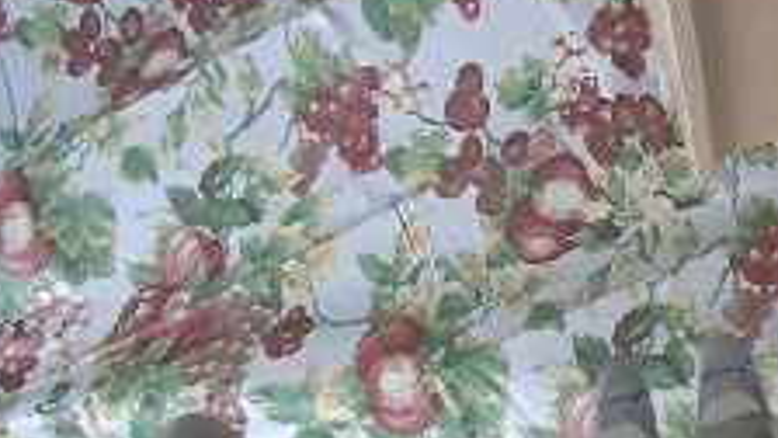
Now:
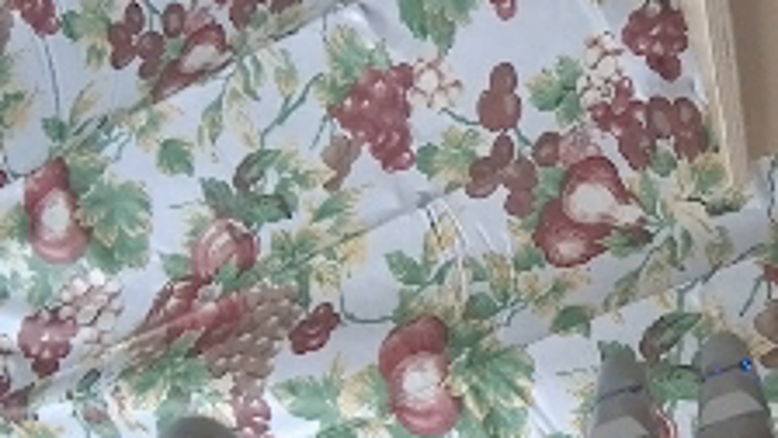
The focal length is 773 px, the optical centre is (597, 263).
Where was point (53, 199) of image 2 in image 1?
[14, 211]
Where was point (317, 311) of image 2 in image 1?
[290, 315]
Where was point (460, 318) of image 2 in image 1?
[434, 317]
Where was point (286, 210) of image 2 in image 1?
[254, 215]
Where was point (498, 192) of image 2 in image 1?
[468, 192]
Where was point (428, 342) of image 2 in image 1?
[404, 342]
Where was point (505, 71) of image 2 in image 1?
[471, 71]
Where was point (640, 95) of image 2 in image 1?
[606, 93]
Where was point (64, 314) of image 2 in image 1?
[28, 327]
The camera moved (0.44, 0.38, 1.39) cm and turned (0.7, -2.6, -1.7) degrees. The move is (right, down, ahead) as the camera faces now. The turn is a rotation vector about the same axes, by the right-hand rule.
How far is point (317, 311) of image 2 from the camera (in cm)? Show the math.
Same point in image 1: (290, 315)
Lens distortion: small
Corrected for the turn = (290, 315) rotated by (-0.7, 2.6, 1.7) degrees = (328, 315)
Shift in x = 328 - 317 = 11 px
Pixels from centre = 328 - 597 = -269 px
Depth = (focal length × move right - pixels from centre × move ahead) / shift = (773 × 0.44 - (-269) × 1.39) / 11 = (340.12 - (-373.91)) / 11 = 714.03 / 11 = 64.9 cm
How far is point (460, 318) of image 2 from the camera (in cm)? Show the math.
Same point in image 1: (434, 317)
Lens distortion: small
Corrected for the turn = (434, 317) rotated by (-0.7, 2.6, 1.7) degrees = (469, 322)
Shift in x = 469 - 460 = 9 px, too small to triangulate
Depth by eye ≈ 61.3 cm
